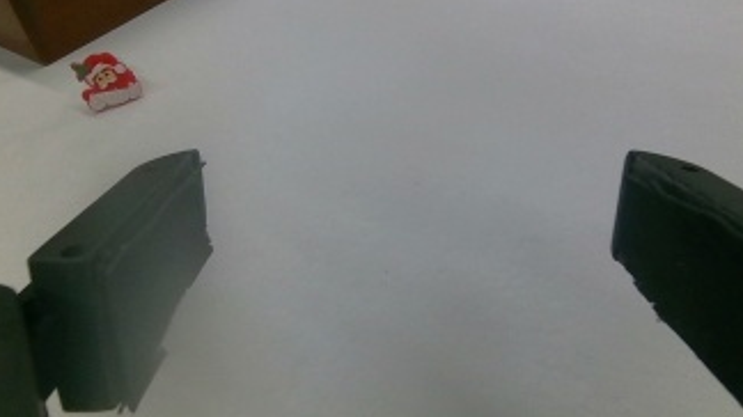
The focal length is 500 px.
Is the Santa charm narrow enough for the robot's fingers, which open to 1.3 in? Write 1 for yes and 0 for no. 1
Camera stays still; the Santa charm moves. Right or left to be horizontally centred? right
